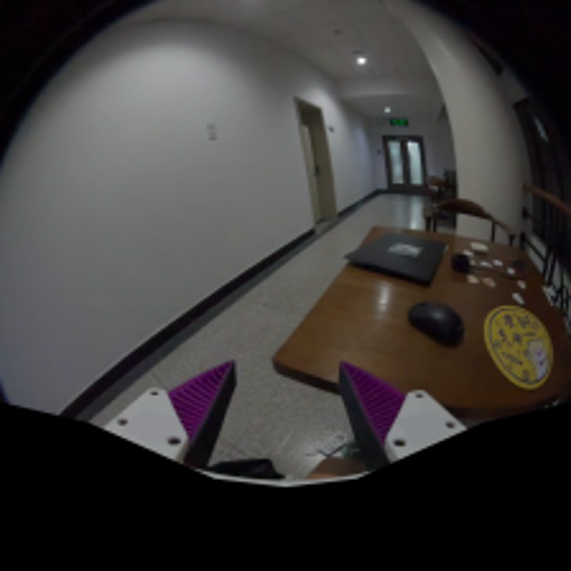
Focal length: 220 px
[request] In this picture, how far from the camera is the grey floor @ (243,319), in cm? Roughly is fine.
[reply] 175 cm.
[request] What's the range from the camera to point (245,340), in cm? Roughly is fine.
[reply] 152 cm.
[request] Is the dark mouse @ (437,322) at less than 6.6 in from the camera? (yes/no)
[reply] No.
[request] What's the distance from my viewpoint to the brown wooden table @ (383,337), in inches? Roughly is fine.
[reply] 13 in.
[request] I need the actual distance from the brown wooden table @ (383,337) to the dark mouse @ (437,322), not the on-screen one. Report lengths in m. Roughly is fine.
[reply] 0.09 m.
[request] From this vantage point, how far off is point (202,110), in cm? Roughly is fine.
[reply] 133 cm.
